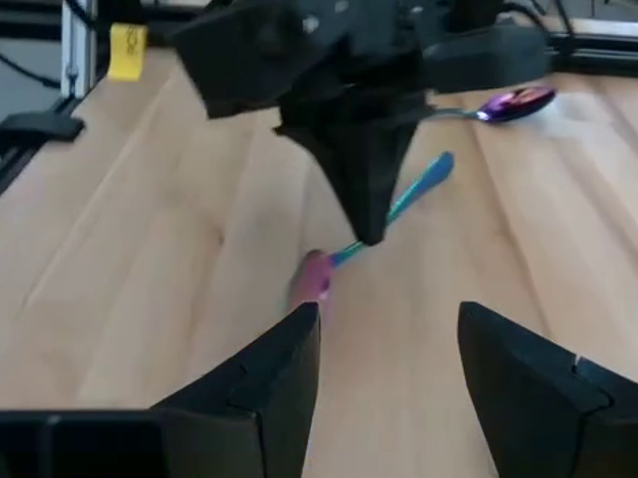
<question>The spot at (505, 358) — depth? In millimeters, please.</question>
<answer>Its depth is about 79 millimeters.</answer>
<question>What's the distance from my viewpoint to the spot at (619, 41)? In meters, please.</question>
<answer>Roughly 0.482 meters from the viewpoint.</answer>
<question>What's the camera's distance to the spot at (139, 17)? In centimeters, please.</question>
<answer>About 45.4 centimeters.</answer>
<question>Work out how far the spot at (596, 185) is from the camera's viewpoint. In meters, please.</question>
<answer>That's 0.318 meters.</answer>
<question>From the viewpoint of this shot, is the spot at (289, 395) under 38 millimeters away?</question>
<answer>no</answer>
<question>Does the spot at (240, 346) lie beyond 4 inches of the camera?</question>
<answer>yes</answer>
